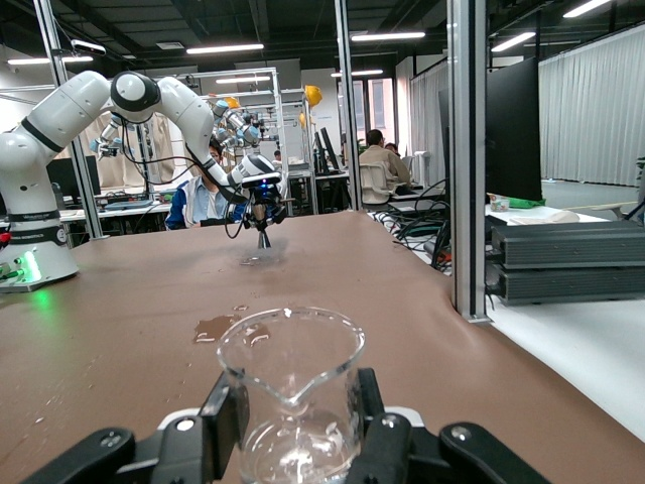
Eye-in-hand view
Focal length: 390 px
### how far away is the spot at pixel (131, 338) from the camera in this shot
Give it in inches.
26.6

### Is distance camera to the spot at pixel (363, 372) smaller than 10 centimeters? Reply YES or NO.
NO

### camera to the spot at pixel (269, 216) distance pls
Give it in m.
1.150

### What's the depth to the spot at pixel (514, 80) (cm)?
89.5

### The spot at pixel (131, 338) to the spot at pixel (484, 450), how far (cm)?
69.9

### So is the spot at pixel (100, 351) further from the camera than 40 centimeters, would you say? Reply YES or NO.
YES

